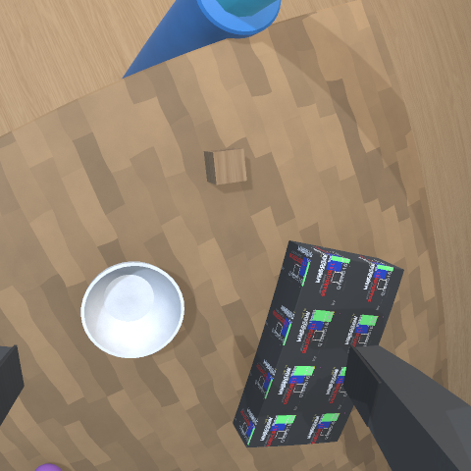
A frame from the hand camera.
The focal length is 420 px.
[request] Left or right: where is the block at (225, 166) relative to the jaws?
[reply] Easy: right.
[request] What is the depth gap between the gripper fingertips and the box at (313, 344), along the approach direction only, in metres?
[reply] 0.295 m from the fingertips.
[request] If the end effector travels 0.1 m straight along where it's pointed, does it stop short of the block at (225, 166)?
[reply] Yes.
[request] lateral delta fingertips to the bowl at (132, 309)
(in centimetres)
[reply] It comes to 5.1 cm left.
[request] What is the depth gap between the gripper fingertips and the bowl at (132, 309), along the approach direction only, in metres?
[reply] 0.298 m along the approach axis.
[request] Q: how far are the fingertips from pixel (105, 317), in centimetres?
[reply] It measures 31.8 cm.
